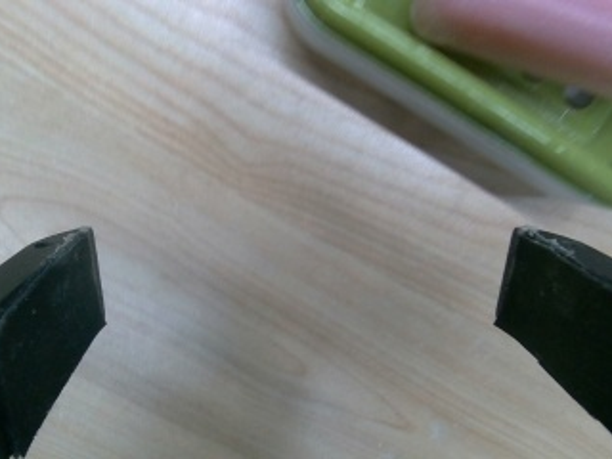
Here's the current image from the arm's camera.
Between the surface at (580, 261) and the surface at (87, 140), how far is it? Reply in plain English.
The actual distance between the surface at (87, 140) and the surface at (580, 261) is close to 0.139 m.
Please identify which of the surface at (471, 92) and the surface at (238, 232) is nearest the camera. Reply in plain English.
Of the surface at (471, 92) and the surface at (238, 232), the camera is closer to the surface at (471, 92).
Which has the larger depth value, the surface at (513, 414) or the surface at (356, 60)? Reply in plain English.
From the camera's viewpoint, the farther of the surface at (513, 414) and the surface at (356, 60) is the surface at (513, 414).
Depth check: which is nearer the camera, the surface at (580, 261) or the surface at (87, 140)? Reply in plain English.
Out of the surface at (580, 261) and the surface at (87, 140), closest to the camera is the surface at (580, 261).
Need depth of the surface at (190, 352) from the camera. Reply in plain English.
Along the camera's viewing axis, the surface at (190, 352) is 0.152 m out.
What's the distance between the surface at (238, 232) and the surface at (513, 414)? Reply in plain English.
Measured point to point, the surface at (238, 232) and the surface at (513, 414) are 0.127 m apart.
